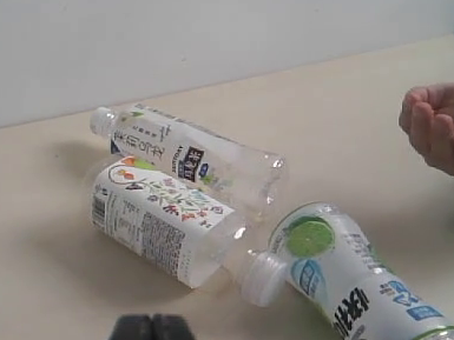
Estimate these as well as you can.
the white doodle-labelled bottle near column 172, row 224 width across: 7 cm
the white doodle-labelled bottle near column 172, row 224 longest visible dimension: 17 cm
